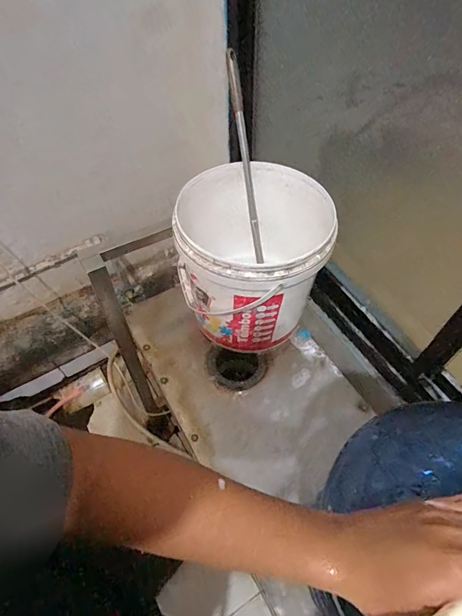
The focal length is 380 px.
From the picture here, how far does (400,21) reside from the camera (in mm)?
714

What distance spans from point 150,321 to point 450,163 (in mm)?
814

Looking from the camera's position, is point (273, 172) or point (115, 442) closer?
point (115, 442)

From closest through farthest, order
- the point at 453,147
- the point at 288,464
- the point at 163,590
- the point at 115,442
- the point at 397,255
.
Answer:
the point at 115,442 → the point at 288,464 → the point at 453,147 → the point at 397,255 → the point at 163,590

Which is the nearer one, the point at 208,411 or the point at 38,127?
the point at 208,411

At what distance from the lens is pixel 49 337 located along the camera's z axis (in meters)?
1.349

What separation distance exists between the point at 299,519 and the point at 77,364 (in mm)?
1411

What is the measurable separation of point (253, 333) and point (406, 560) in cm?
55.9

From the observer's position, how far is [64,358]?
148.6cm

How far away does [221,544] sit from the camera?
1.052 feet

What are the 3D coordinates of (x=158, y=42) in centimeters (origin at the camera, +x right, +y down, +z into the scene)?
(-21.3, -77.7, 110.8)

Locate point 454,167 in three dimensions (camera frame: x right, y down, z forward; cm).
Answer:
(51.3, -32.2, 86.8)

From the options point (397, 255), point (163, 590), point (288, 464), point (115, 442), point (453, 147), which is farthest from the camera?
point (163, 590)

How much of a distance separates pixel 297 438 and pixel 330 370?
0.571 feet

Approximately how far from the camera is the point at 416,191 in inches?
35.89

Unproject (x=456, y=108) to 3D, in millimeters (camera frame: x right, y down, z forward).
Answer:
(488, -430, 818)

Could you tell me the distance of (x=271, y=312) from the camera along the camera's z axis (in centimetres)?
74.5

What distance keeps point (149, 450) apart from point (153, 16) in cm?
111.6

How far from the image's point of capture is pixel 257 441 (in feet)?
2.508

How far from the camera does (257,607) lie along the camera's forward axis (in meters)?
1.164

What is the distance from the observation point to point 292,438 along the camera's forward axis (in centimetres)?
76.2

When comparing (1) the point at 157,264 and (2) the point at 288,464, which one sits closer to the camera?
(2) the point at 288,464

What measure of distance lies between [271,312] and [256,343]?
12.5 centimetres
